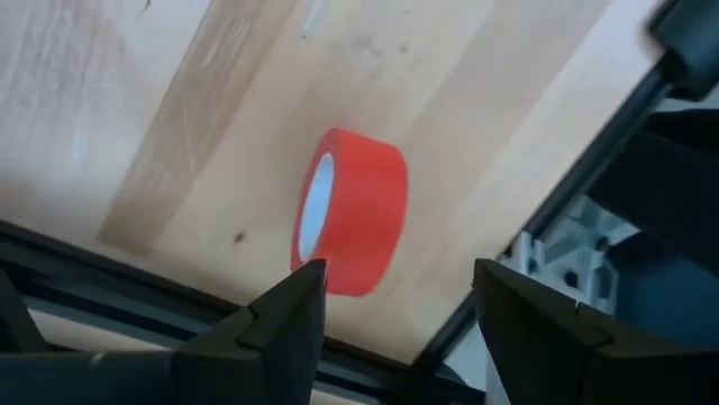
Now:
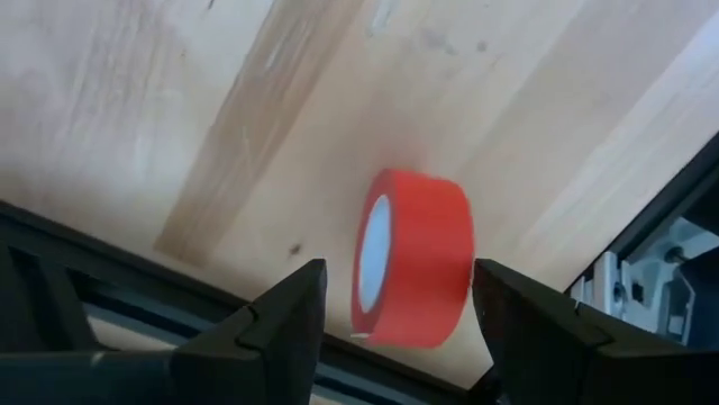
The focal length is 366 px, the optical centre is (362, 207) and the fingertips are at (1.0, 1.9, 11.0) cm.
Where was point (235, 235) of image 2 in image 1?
[179, 224]
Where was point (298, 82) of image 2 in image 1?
[237, 76]
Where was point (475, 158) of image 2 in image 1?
[405, 143]
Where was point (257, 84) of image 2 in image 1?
[198, 79]
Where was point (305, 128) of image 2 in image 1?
[245, 120]
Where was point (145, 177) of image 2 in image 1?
[84, 166]
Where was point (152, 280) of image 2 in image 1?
[93, 271]
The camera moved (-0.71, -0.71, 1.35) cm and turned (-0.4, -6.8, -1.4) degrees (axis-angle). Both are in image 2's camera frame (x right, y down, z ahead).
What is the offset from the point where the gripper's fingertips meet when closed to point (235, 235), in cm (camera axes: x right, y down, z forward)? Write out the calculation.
Same point in image 1: (179, 224)
Lens distortion: small
Without the rotation = (179, 224) rotated by (0.4, 6.8, 1.4) degrees = (230, 217)
Shift in y = 217 − 235 = -18 px
Pixels from centre = 217 − 207 = 10 px
Depth = (focal length × move down − pixels from centre × move ahead) / shift = (366 × (-0.71) − 10 × 1.35) / (-18) = (-259.86 − 13.5) / (-18) = -273.36 / (-18) = 15.2 cm
Right of the camera = (x − centre x) × depth / focal length = (235 − 362) × 15.2 / 366 = -5.3 cm
Down from the camera = (y − centre y) × depth / focal length = (235 − 207) × 15.2 / 366 = 1.2 cm
Offset = (right, down, depth) − fingertips = (-5.3, 1.2, 15.2) − (1.0, 1.9, 11.0) = (-6.3, -0.7, 4.2) cm
Between the fingers? no
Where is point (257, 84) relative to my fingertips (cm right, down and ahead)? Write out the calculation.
Same point in image 1: (198, 79)
Lens distortion: small
Without the rotation = (198, 79) rotated by (0.4, 6.8, 1.4) degrees = (250, 78)
Shift in x = 250 − 257 = -7 px, too small to triangulate
Depth by eye ≈ 12.9 cm
Right of the camera = (x − centre x) × depth / focal length = (257 − 362) × 12.9 / 366 = -3.7 cm
Down from the camera = (y − centre y) × depth / focal length = (84 − 207) × 12.9 / 366 = -4.3 cm
Offset = (right, down, depth) − fingertips = (-3.7, -4.3, 12.9) − (1.0, 1.9, 11.0) = (-4.7, -6.2, 1.9) cm
Between the fingers? no
